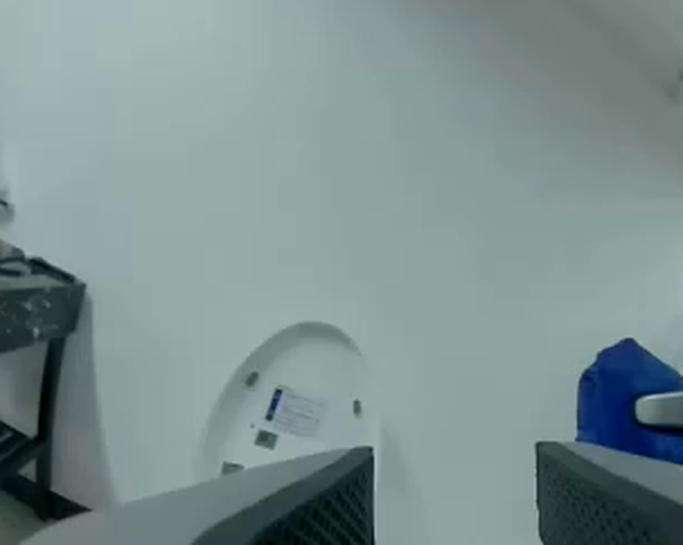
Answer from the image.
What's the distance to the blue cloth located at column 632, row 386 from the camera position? 0.195 m
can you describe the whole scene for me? most of the view is a smooth, pale surface, with two gripper fingers with dark textured pads reaching in from the bottom. a white rounded piece with a printed label sits near the lower middle, and something crumpled and blue is at the right edge. on the left there's a dark frame with legs, a bit like a small table or stand.
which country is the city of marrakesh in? marrakesh is in morocco.
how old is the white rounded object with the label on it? can't tell from a photo
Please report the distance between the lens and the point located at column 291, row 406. 0.810 m
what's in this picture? a robot gripper's view of a plain pale surface with a white rounded object carrying a label, something blue on the right and a dark stand on the left.
